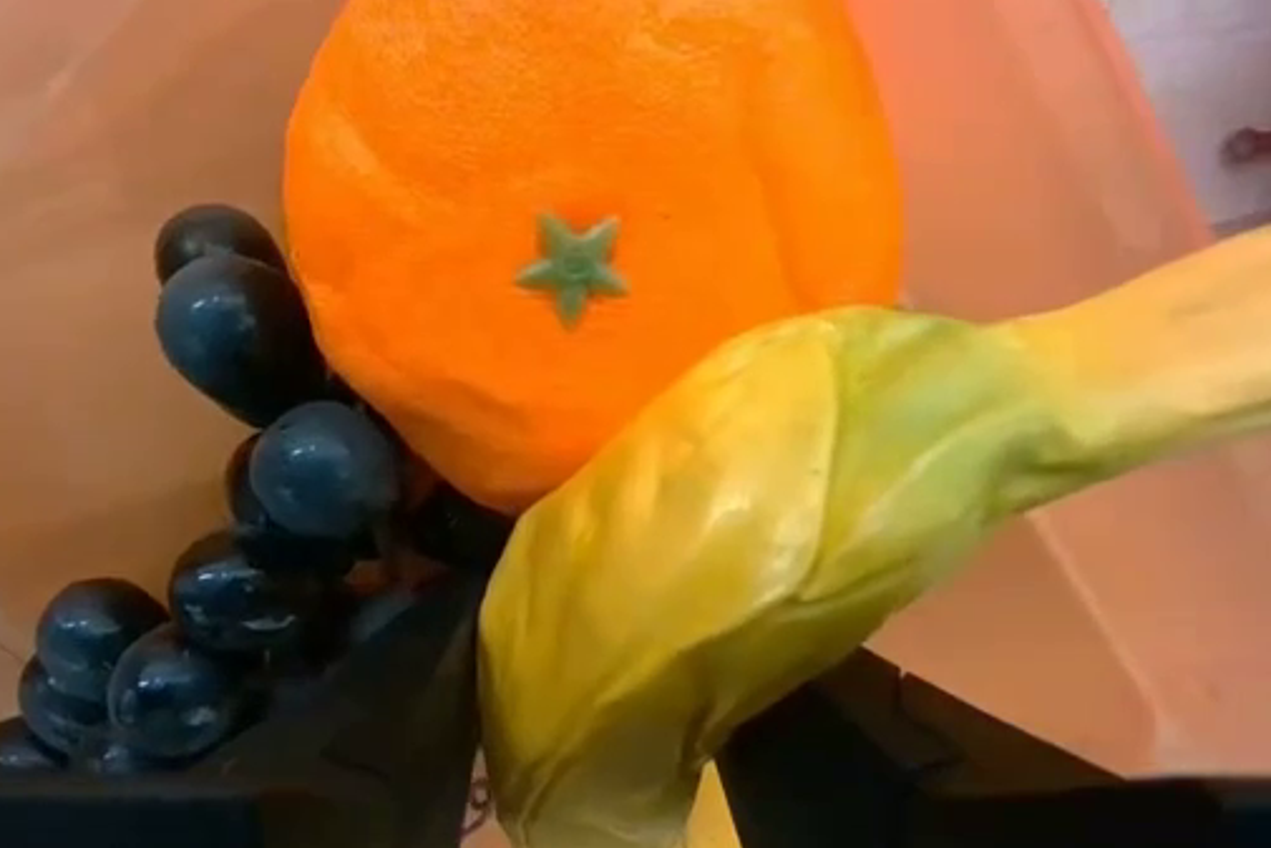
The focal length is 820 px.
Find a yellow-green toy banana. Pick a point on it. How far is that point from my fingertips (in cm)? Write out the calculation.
Where the fingertips would meet: at (594, 601), depth ≈ 11.0 cm
Yellow-green toy banana: at (763, 542), depth ≈ 6.4 cm
Ahead = object depth - fingertip depth = 6.4 - 11.0 = -4.6 cm
Right of the fingertips ≈ 0.9 cm
Down from the fingertips ≈ -1.3 cm
Distance = √(ahead² + right² + down²) = √((-4.6)² + 0.9² + (-1.3)²) = 4.9 cm
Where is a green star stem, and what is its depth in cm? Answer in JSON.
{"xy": [572, 262], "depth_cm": 7.9}
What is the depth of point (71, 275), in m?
0.135
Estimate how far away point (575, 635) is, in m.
0.073
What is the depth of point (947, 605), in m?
0.156
